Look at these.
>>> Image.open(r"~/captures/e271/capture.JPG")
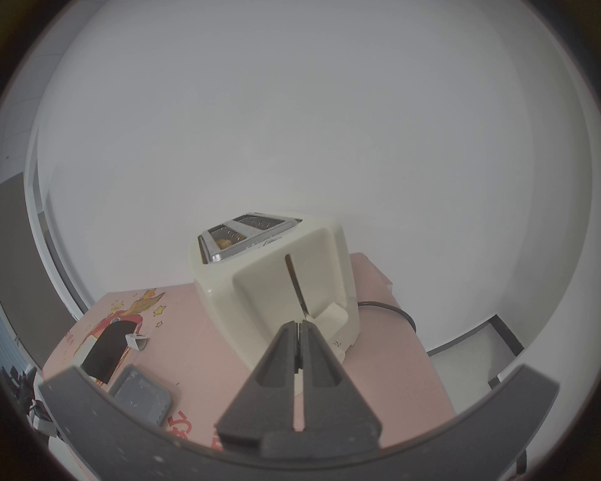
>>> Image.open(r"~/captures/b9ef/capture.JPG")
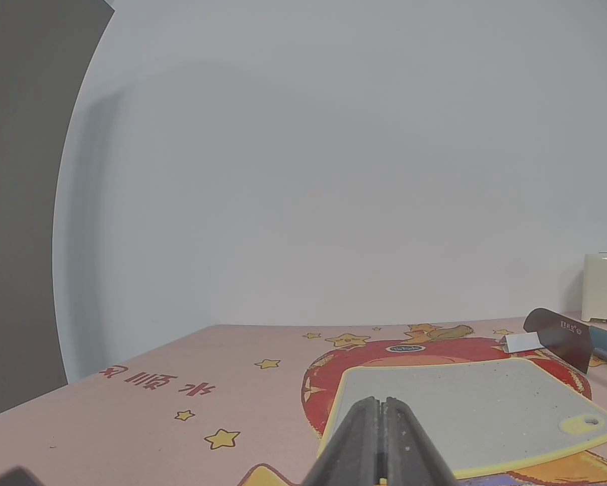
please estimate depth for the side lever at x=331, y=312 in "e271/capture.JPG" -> Approximately 131 mm
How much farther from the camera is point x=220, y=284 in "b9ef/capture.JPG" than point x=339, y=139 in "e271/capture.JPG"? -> 392 mm
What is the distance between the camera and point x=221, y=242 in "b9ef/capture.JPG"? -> Approximately 679 mm
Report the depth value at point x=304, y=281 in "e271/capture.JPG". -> Approximately 117 mm
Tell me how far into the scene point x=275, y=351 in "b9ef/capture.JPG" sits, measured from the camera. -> Approximately 434 mm
